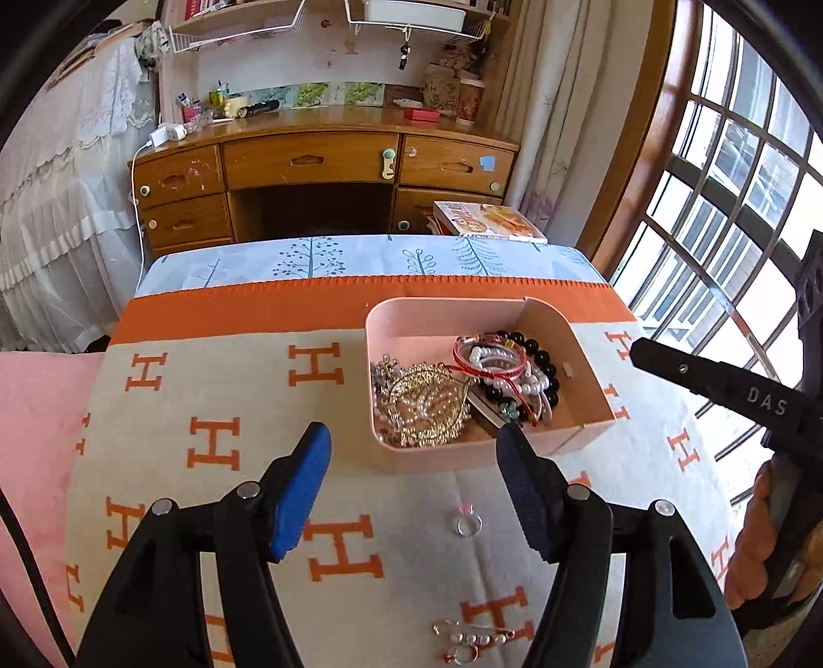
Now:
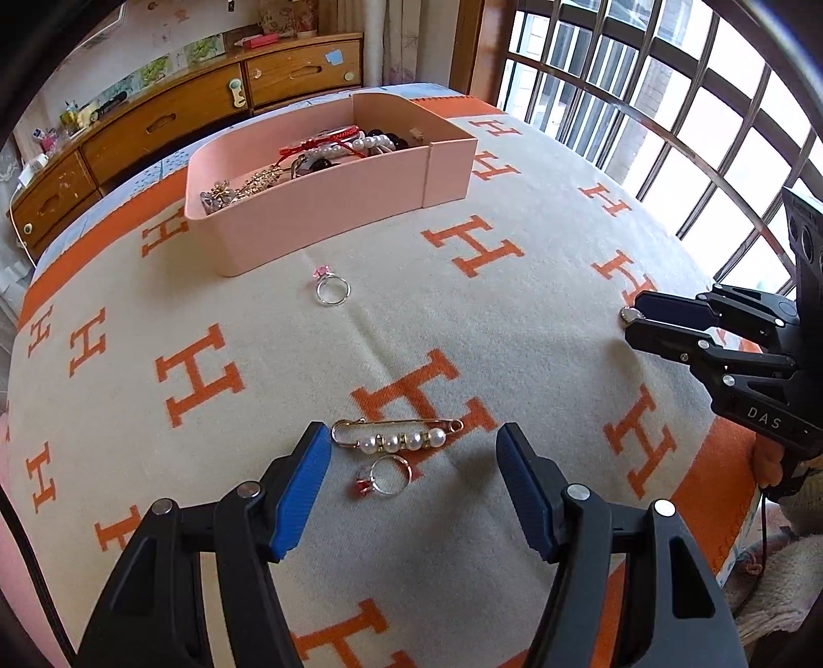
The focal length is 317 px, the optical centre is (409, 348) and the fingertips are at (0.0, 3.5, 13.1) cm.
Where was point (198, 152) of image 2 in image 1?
[377, 314]
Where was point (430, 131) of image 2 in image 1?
[580, 376]
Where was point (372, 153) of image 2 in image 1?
[532, 404]
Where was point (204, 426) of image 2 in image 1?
[342, 591]
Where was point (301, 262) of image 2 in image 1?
[449, 487]
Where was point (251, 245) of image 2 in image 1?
[414, 465]
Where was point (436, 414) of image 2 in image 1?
[504, 626]
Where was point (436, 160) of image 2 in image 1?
[579, 434]
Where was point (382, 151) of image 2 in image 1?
[542, 407]
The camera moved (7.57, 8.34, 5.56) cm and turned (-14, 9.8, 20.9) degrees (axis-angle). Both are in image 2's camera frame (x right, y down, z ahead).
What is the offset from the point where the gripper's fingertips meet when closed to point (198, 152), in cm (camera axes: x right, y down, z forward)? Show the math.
Same point in image 1: (377, 314)
Lens distortion: too large to triangulate
Depth ≈ 16.5 cm
Right of the camera ≈ -16.0 cm
Down from the camera ≈ -14.9 cm
Offset = (right, down, depth) − fingertips = (-16.0, -14.9, 16.5) − (0.0, 3.5, 13.1) = (-16.0, -18.4, 3.4) cm
Between the fingers? no
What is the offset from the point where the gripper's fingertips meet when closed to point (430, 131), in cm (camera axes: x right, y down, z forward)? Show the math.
Same point in image 1: (580, 376)
Lens distortion: too large to triangulate
Depth ≈ 19.5 cm
Right of the camera ≈ 1.6 cm
Down from the camera ≈ -16.2 cm
Offset = (right, down, depth) − fingertips = (1.6, -16.2, 19.5) − (0.0, 3.5, 13.1) = (1.6, -19.7, 6.4) cm
Between the fingers? no
